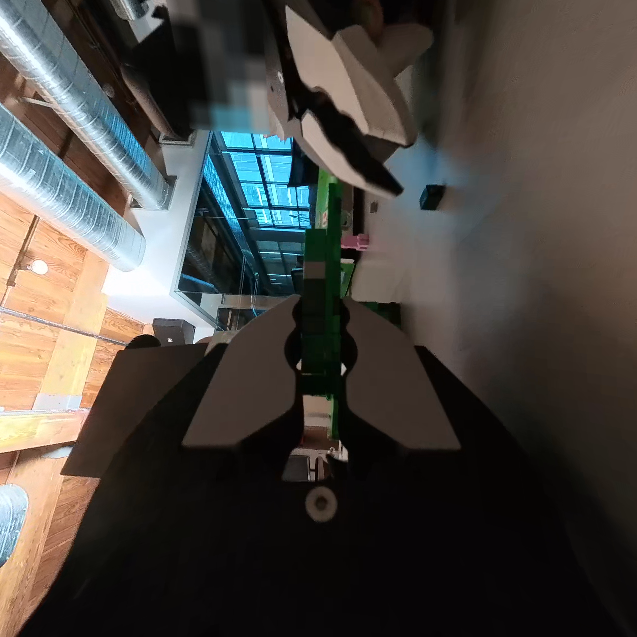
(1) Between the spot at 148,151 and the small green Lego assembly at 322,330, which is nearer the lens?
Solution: the small green Lego assembly at 322,330
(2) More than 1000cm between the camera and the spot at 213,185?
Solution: no
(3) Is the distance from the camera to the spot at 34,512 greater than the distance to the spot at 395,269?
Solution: yes
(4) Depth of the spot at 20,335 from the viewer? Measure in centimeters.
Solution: 237cm
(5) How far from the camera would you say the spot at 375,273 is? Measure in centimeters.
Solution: 30cm
